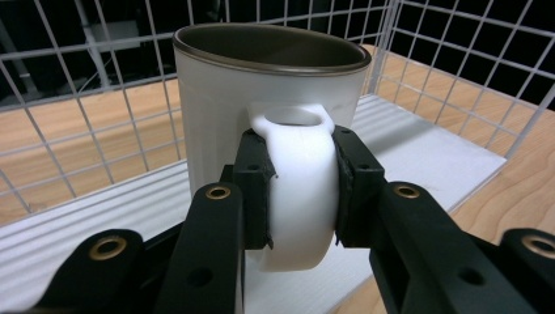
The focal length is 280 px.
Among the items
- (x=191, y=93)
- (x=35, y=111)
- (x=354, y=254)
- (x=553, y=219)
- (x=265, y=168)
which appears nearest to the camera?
(x=265, y=168)

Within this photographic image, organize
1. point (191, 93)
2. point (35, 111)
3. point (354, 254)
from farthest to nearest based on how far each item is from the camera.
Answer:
point (35, 111)
point (354, 254)
point (191, 93)

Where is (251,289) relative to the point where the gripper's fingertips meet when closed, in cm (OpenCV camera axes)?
(-2.4, 6.4, 3.8)

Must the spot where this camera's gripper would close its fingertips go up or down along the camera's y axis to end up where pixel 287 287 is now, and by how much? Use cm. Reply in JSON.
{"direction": "down", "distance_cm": 6.4}

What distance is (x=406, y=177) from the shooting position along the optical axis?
8.89 inches

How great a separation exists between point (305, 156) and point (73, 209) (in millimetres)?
177

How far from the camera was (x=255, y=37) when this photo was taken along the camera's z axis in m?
0.164

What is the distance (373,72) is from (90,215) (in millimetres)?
311

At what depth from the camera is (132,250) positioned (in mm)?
59

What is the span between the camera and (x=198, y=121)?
0.106 m

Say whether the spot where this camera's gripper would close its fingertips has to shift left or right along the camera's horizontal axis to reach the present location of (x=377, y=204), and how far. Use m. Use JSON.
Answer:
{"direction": "right", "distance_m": 0.017}

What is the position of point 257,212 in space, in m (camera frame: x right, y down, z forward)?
(-0.005, 0.015, 0.078)

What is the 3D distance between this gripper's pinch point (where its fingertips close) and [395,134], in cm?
19.6

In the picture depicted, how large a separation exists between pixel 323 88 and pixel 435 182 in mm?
176

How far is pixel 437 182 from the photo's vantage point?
0.729ft

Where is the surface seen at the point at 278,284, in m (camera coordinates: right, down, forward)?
(0.001, 0.070, 0.153)

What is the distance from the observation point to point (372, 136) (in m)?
0.268

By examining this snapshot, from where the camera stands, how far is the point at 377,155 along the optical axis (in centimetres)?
24.6

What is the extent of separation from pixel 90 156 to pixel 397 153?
0.269 metres

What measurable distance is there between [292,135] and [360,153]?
2.1 centimetres

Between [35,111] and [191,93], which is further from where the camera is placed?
[35,111]

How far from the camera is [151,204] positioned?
190 mm

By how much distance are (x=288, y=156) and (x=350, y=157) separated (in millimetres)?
18

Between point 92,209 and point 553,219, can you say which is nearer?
point 92,209

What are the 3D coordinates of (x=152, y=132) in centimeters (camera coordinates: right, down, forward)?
(-12.2, -2.3, 27.9)

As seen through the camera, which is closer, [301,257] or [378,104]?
[301,257]

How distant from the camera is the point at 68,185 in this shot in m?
0.191
